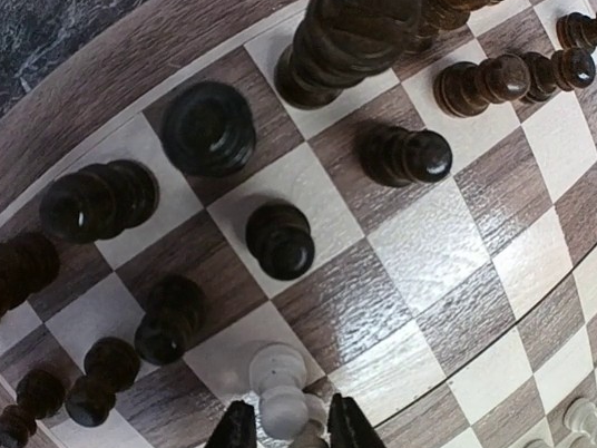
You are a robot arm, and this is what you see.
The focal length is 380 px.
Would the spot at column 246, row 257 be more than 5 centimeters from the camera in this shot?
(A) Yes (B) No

(A) Yes

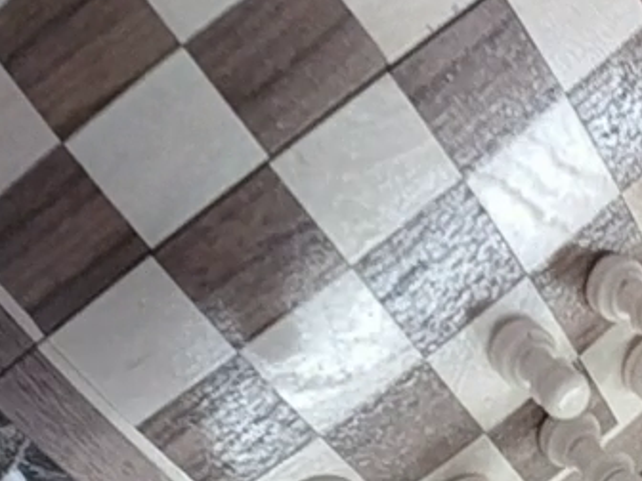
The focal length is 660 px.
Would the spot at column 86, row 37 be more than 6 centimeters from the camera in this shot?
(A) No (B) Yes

(B) Yes

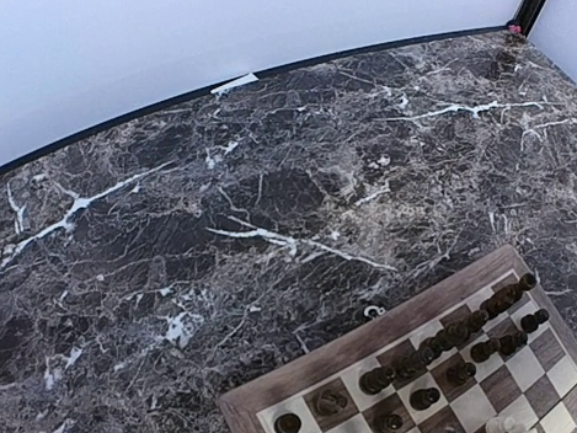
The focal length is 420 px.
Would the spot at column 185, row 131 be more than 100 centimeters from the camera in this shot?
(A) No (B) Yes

(A) No

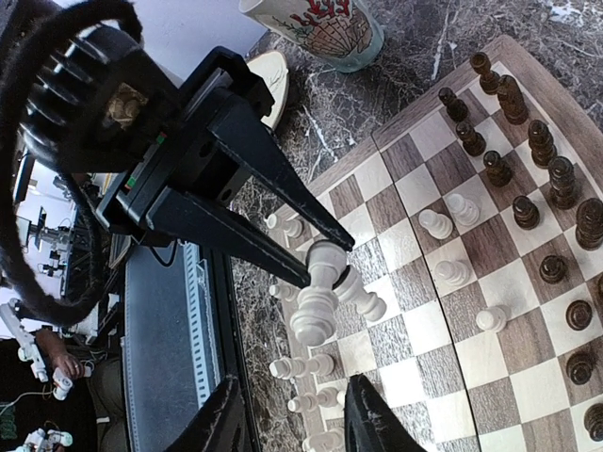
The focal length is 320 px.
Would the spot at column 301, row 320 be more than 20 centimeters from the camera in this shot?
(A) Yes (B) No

(B) No

